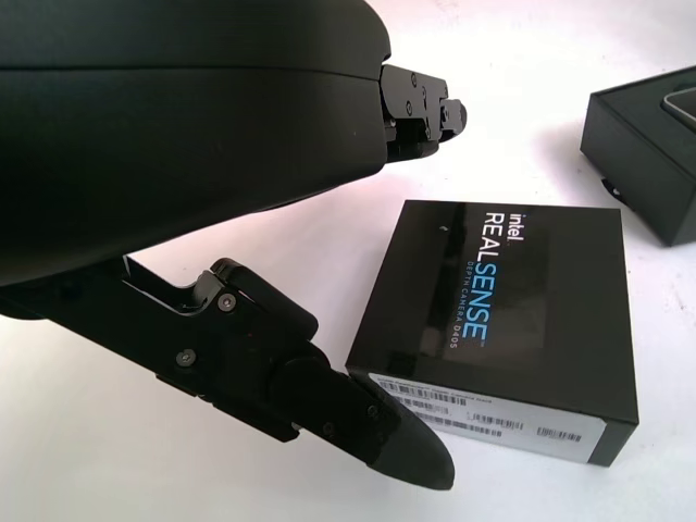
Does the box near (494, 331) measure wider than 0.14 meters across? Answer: no
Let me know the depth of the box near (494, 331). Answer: 0.15 meters
